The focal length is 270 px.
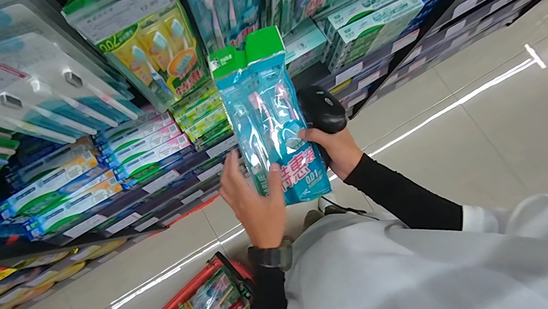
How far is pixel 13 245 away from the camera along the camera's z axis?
600mm

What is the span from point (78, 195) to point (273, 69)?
1.853 feet

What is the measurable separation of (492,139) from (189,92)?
5.624 ft

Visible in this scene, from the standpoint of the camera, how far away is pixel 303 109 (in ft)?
1.411

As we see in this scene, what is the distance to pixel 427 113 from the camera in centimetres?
164.3

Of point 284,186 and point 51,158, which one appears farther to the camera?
point 51,158

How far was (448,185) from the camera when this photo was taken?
66.96 inches

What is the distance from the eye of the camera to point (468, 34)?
1.268 m

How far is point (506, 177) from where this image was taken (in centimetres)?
153.4

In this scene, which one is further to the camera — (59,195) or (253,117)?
(59,195)

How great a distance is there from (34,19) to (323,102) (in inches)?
14.84

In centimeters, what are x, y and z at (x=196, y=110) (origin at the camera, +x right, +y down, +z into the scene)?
(-18.8, -10.6, 65.2)

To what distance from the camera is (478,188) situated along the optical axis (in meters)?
1.632

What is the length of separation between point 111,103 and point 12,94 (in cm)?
11.9

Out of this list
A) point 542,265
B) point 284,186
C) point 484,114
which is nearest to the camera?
point 542,265

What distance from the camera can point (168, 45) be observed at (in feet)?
1.427

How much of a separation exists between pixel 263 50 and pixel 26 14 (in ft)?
0.975

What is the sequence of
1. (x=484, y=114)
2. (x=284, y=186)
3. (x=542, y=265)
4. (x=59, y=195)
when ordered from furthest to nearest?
(x=484, y=114), (x=59, y=195), (x=284, y=186), (x=542, y=265)

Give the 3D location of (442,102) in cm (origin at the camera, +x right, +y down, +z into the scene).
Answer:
(101.4, -31.5, 161.4)

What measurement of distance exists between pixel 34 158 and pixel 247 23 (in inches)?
23.90

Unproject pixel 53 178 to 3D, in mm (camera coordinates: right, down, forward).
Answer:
(-491, 54, 596)

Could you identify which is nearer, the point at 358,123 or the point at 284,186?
the point at 284,186

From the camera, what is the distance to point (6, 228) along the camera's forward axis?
0.590m
